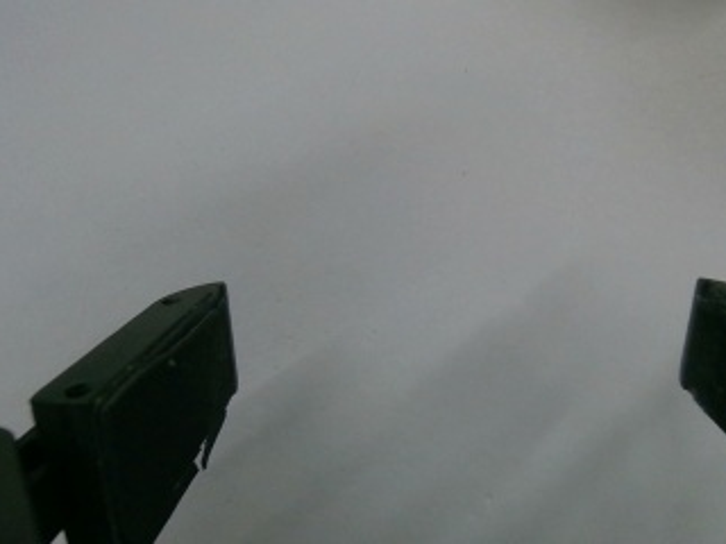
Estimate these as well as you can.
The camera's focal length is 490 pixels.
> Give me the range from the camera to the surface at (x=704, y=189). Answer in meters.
0.146 meters
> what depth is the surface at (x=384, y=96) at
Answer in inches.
6.7 inches
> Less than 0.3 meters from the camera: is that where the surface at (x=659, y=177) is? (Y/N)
Y
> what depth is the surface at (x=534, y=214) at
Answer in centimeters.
14.4 centimeters
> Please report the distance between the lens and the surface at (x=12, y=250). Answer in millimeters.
144 millimeters
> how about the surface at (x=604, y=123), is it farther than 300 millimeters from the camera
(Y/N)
N
